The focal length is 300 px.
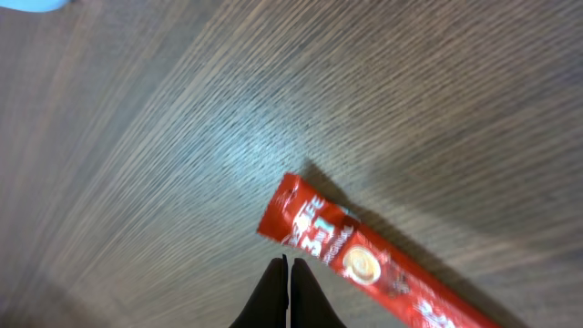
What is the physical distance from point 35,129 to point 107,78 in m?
0.107

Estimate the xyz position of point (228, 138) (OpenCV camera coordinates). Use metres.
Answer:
(-0.031, -0.012, 0.149)

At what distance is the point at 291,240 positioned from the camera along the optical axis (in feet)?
0.438

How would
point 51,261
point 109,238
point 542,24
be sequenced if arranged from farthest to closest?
1. point 51,261
2. point 109,238
3. point 542,24

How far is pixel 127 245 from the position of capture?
0.221 meters

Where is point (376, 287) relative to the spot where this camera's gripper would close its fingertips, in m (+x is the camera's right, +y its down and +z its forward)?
(0.037, 0.017, 0.028)

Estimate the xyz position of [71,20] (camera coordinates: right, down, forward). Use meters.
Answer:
(-0.130, -0.085, 0.174)

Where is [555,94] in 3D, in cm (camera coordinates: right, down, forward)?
(8.1, -2.1, 8.9)

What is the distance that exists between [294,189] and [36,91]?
0.213 metres

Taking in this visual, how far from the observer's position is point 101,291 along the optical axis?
0.860 ft

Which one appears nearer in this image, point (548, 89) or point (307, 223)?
point (548, 89)

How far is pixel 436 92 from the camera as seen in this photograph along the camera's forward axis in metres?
0.103

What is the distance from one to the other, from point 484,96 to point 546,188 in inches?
1.45

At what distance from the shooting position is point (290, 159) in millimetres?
137

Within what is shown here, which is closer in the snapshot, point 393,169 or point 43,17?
point 393,169

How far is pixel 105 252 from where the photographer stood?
239mm

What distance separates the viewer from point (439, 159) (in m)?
0.109

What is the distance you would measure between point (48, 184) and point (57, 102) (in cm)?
8.4

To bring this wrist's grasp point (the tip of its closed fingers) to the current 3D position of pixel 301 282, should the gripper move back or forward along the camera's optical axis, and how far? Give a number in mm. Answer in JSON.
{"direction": "back", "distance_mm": 22}

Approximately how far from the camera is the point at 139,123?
17.4 cm

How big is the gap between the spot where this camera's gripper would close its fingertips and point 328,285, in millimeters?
64

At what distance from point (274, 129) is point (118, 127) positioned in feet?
0.365

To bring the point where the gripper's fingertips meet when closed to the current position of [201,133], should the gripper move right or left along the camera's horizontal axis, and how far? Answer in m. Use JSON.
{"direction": "left", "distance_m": 0.046}

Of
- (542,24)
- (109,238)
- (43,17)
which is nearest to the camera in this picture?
(542,24)

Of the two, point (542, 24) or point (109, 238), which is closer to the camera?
point (542, 24)

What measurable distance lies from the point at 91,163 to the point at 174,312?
124 millimetres

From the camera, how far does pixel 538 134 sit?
94 mm
